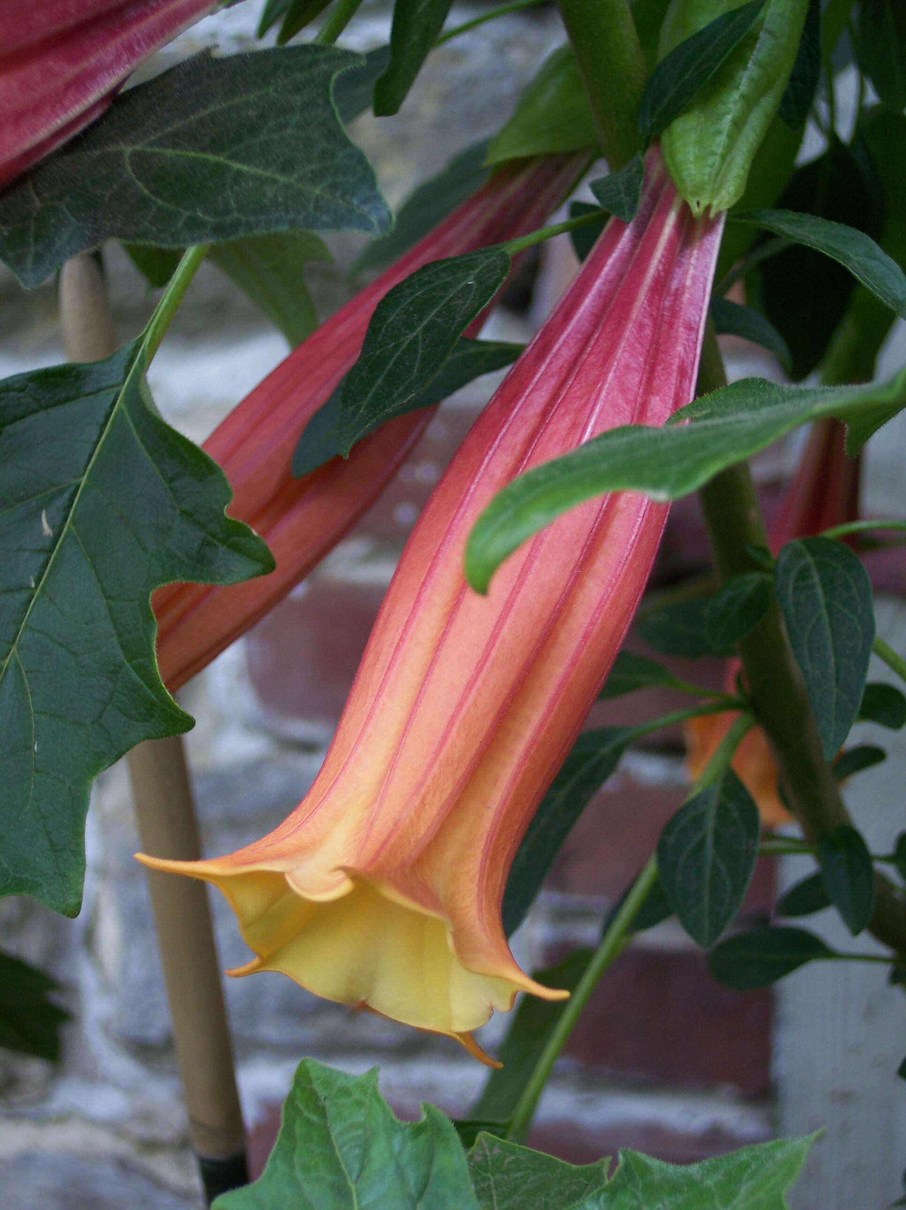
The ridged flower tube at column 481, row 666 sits 32 cm from the camera.
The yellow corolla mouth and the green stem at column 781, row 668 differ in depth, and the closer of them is the yellow corolla mouth.
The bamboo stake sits 42 cm from the camera.
